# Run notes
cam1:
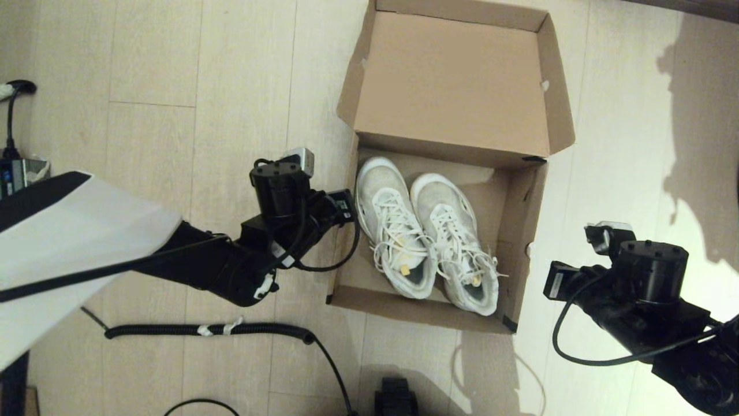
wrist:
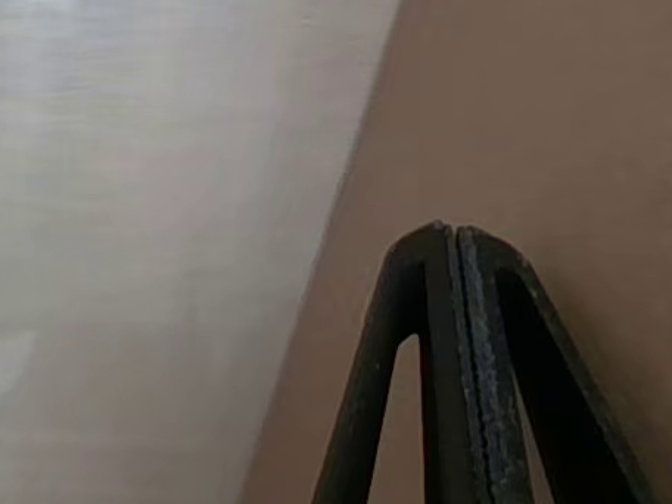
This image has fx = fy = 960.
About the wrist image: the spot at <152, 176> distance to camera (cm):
17.9
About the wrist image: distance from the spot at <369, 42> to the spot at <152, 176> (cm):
4.9
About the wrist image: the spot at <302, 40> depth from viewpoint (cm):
18.4
